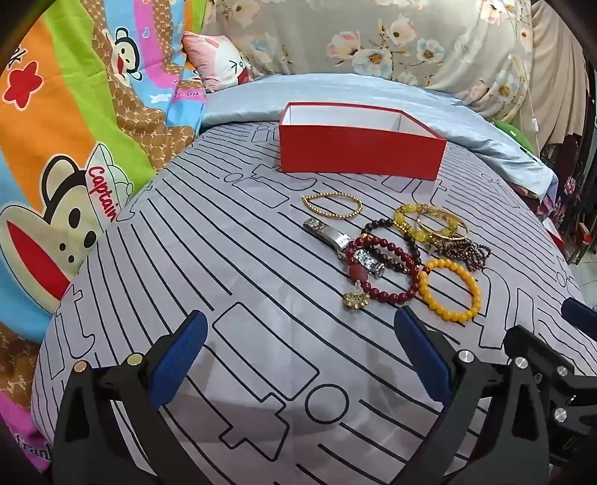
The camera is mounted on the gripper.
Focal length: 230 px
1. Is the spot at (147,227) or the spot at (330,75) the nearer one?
Going with the spot at (147,227).
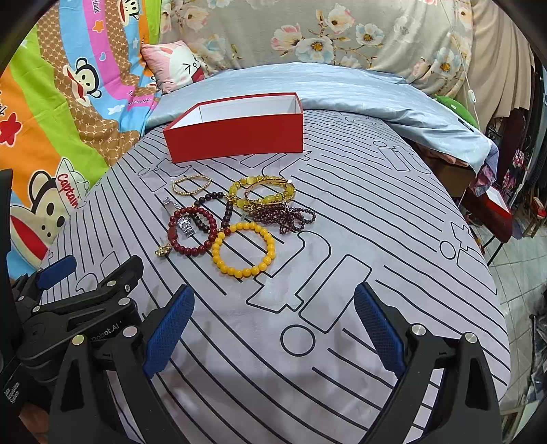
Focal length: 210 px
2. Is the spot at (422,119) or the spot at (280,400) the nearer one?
Going with the spot at (280,400).
